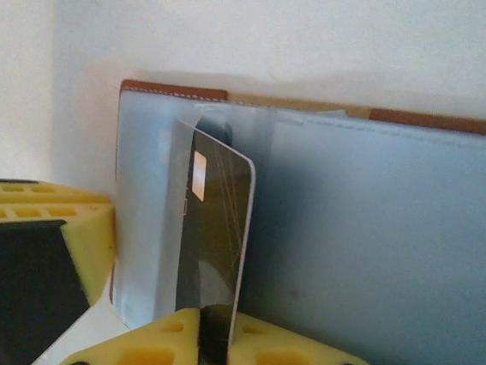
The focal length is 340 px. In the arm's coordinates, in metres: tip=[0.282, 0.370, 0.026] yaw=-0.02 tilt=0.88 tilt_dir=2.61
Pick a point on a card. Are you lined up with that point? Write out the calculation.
Card: at (216, 223)
Where the gripper would land if lowered vertically: (247, 313)
Error right in the picture ≈ 0.005 m (measured in the arm's xy plane; from this camera angle, the point appears left of the landing spot)
Error up in the picture ≈ 0.030 m
Picture right, in the arm's axes = (cos(yaw), sin(yaw)) = (cos(-0.02), sin(-0.02)) = (1.000, -0.020)
Picture up, in the arm's axes = (-sin(yaw), cos(yaw)) = (0.020, 1.000)
Move = error right × picture right + error up × picture up = 0.005 × (1.000, -0.020) + 0.030 × (0.020, 1.000) = (0.006, 0.030) m
Goal = tip + move = (0.282, 0.370) + (0.006, 0.030) = (0.288, 0.400) m
Length of the move = √(0.006² + 0.030²) = 0.031 m
Lined up (within 0.02 m)? 0.031 ≥ 0.02, so no
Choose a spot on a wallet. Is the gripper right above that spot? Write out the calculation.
Wallet: at (173, 88)
Where the gripper would land if lowered vertically: (247, 313)
Error right in the picture ≈ -0.035 m
Error up in the picture ≈ 0.074 m
Picture right, in the arm's axes = (cos(yaw), sin(yaw)) = (cos(-0.02), sin(-0.02)) = (1.000, -0.020)
Picture up, in the arm's axes = (-sin(yaw), cos(yaw)) = (0.020, 1.000)
Move = error right × picture right + error up × picture up = -0.035 × (1.000, -0.020) + 0.074 × (0.020, 1.000) = (-0.034, 0.075) m
Goal = tip + move = (0.282, 0.370) + (-0.034, 0.075) = (0.248, 0.445) m
Length of the move = √((-0.034)² + 0.075²) = 0.082 m
Lined up (within 0.02 m)? 0.082 ≥ 0.02, so no
